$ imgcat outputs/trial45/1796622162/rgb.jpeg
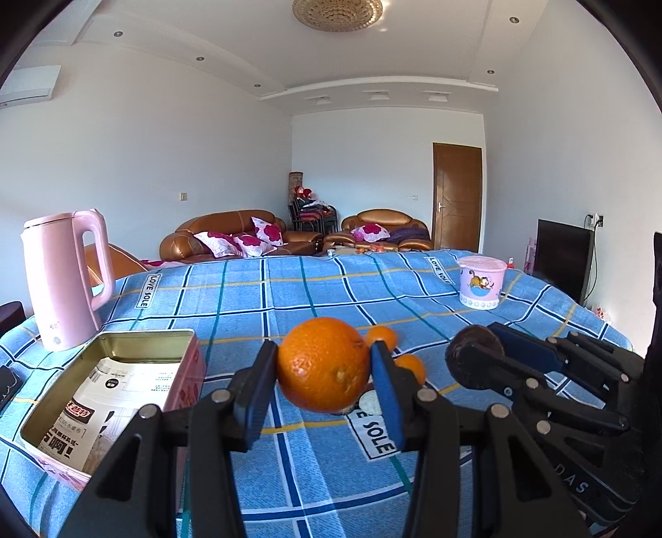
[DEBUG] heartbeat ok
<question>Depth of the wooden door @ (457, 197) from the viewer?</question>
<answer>about 3.701 m</answer>
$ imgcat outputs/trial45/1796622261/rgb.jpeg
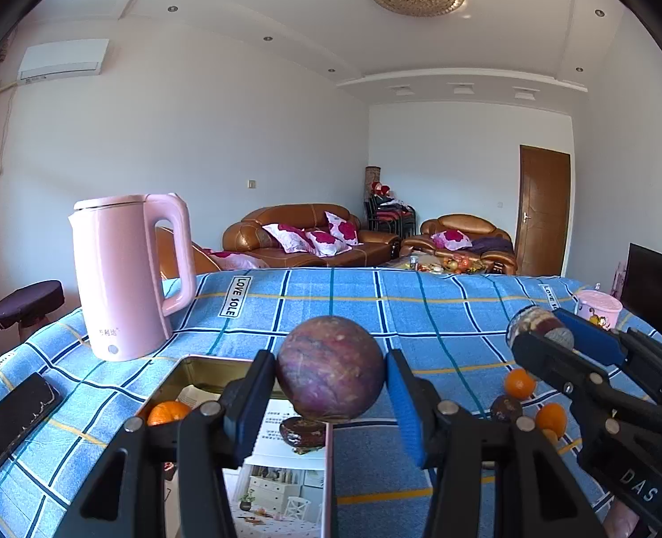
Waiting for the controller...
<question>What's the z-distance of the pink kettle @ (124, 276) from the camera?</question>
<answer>about 0.271 m</answer>
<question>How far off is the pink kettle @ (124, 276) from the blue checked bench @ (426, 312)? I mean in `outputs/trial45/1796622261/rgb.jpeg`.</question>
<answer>about 0.438 m</answer>
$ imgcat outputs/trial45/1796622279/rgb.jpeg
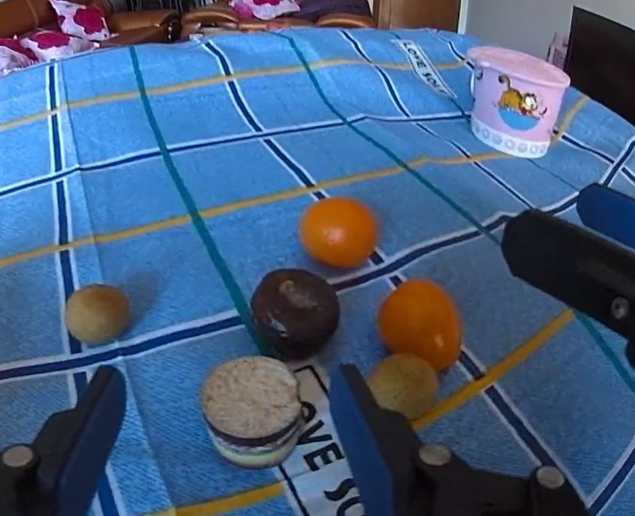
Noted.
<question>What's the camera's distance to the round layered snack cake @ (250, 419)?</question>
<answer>about 0.117 m</answer>
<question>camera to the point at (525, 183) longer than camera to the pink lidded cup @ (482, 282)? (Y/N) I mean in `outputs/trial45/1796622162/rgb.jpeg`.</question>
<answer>Y</answer>
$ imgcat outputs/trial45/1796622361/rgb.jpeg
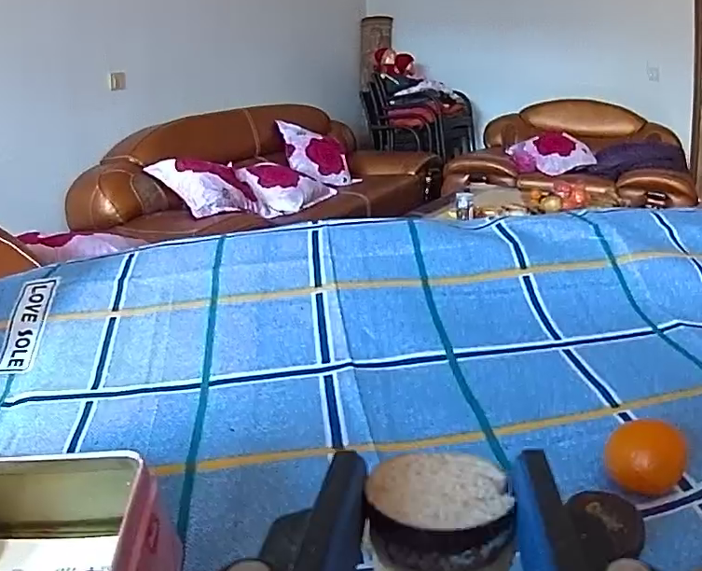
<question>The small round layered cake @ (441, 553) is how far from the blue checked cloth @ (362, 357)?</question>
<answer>about 0.257 m</answer>
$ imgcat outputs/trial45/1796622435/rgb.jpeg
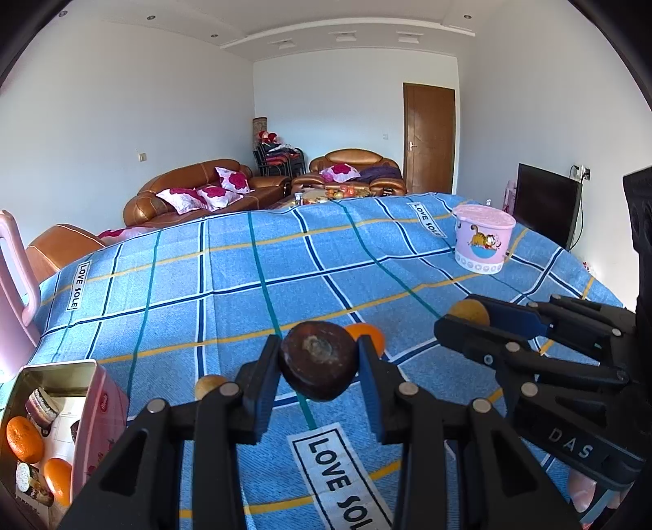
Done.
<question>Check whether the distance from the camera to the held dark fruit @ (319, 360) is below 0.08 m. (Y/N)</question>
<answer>N</answer>
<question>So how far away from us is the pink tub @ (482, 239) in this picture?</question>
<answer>about 0.290 m</answer>
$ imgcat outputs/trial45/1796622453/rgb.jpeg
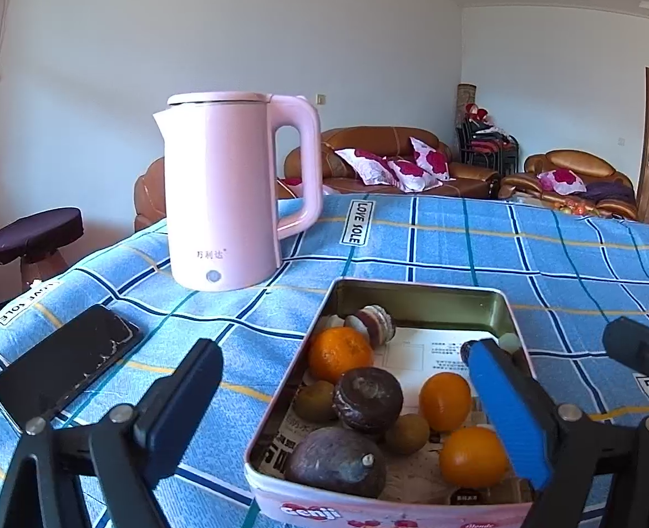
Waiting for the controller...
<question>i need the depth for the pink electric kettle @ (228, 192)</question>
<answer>about 0.341 m</answer>
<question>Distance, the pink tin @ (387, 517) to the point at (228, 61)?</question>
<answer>about 2.542 m</answer>
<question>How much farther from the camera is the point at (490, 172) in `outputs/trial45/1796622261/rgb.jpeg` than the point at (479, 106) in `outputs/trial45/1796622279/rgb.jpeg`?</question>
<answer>3.118 m</answer>
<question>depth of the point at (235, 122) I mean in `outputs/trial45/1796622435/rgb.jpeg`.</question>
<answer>about 3.243 m</answer>
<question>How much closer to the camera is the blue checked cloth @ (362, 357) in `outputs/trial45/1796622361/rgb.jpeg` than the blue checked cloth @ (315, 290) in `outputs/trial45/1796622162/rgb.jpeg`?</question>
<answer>0.101 m</answer>
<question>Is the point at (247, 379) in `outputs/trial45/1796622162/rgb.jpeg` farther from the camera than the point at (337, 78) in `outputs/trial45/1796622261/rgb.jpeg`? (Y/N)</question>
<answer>N</answer>
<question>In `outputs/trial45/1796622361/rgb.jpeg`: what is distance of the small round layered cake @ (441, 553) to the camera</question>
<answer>about 0.100 m</answer>
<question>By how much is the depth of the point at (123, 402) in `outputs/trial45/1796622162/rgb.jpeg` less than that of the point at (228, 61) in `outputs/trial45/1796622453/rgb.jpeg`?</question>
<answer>1.839 m</answer>
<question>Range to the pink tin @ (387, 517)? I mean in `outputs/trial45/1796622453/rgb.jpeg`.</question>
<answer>about 0.112 m</answer>
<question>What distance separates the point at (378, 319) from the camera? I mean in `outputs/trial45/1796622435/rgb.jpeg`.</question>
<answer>about 0.242 m</answer>
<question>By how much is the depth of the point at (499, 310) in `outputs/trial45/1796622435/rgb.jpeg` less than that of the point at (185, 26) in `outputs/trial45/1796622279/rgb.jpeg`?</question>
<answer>2.687 m</answer>
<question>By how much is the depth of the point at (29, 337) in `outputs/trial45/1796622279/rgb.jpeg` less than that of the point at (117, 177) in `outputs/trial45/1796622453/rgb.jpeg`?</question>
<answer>1.649 m</answer>
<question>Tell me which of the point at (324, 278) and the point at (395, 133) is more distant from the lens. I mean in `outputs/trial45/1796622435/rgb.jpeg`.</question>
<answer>the point at (395, 133)</answer>
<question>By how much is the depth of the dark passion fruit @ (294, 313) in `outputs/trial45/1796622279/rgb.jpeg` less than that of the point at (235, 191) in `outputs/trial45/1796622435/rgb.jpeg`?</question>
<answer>2.465 m</answer>
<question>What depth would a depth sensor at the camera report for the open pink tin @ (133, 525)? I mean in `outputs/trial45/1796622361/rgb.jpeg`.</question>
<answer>about 0.178 m</answer>
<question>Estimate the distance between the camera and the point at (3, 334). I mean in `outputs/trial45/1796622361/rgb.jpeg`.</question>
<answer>about 0.386 m</answer>
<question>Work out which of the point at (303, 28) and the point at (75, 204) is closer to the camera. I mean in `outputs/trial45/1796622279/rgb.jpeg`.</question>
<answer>the point at (75, 204)</answer>
